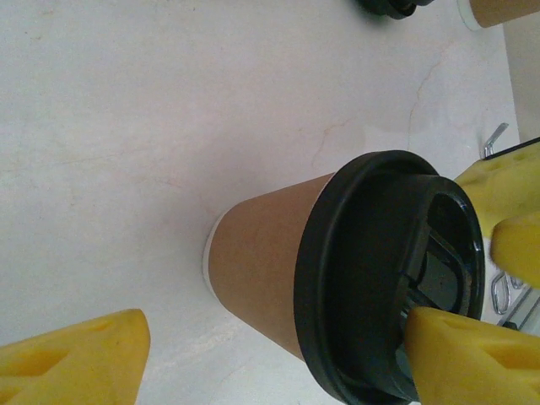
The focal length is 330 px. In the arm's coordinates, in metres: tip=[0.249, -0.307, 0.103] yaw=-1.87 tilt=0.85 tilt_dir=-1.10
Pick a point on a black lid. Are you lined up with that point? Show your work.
Black lid: pixel (391, 245)
Where the gripper would land if lowered straight down: (276, 325)
Offset right in the picture ≈ 0.018 m
Offset up in the picture ≈ 0.022 m
Picture right, in the arm's axes = (cos(yaw), sin(yaw)) = (cos(-1.87), sin(-1.87)) = (-0.295, -0.956)
Picture up, in the arm's axes = (-sin(yaw), cos(yaw)) = (0.956, -0.295)
Move = offset right × picture right + offset up × picture up = 0.018 × (-0.295, -0.956) + 0.022 × (0.956, -0.295) = (0.016, -0.024) m
New position = tip + move = (0.249, -0.307) + (0.016, -0.024) = (0.265, -0.331) m
Length of the move = √(0.016² + (-0.024)²) = 0.029 m
Lined up (within 0.02 m)? 0.029 ≥ 0.02, so no
